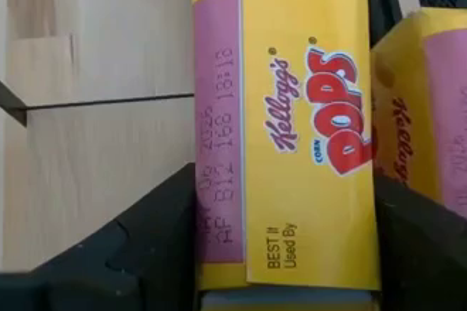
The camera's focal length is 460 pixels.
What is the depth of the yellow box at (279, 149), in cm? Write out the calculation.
Actual size ~ 3.4 cm
Edge pixels: (196, 151), (371, 148)
Size in the image = sqrt((371 - 196)**2 + (151 - 148)**2) = 175 px
Depth = focal length * actual size / size in the image = 460 * 3.4 / 175 = 8.9 cm
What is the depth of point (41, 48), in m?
0.283
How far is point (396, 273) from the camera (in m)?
0.081
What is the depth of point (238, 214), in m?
0.082
